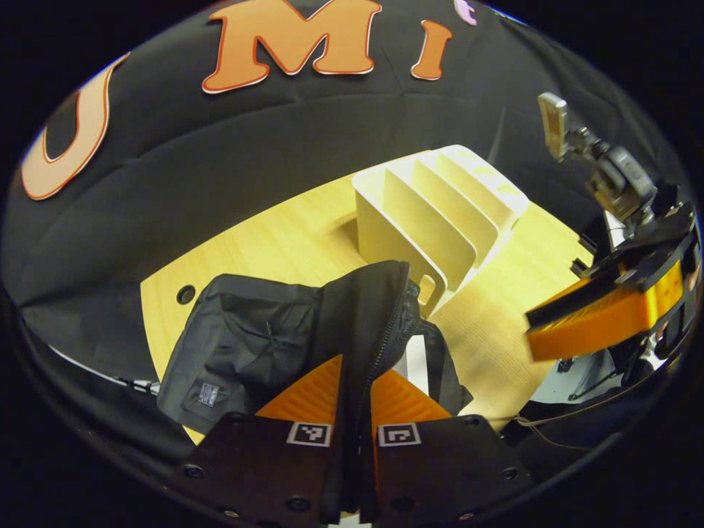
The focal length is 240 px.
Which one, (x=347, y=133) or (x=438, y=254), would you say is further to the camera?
(x=347, y=133)

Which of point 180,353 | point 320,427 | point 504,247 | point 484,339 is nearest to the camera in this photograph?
point 320,427

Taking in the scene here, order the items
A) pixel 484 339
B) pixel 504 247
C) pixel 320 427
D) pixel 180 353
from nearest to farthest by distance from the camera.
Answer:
pixel 320 427 < pixel 180 353 < pixel 484 339 < pixel 504 247

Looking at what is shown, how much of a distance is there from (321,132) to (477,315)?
60.5 cm

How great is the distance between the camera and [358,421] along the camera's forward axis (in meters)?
0.07

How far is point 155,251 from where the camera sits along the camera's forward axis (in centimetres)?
45.6

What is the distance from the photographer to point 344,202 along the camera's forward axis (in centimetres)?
63.3

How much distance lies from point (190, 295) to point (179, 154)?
36.4 cm

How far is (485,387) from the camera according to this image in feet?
1.09

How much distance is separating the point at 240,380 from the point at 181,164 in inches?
18.64

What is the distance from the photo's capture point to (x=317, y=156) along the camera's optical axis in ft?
1.87

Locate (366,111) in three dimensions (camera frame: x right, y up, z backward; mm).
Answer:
(42, 475, -513)

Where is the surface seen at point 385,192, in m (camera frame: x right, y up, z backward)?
(0.069, 0.166, -0.456)

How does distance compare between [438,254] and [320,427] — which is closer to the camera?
[320,427]

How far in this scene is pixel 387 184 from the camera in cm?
43.5

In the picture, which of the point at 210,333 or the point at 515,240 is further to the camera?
the point at 515,240

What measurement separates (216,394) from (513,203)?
2.278 feet

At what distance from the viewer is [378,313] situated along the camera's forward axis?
0.443 feet

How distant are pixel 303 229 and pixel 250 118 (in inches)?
13.14

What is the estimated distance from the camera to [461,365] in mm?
366

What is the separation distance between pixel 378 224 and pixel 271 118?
352 mm

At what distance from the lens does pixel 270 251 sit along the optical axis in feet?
1.76

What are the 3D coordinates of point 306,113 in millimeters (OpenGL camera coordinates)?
(-103, 394, -428)
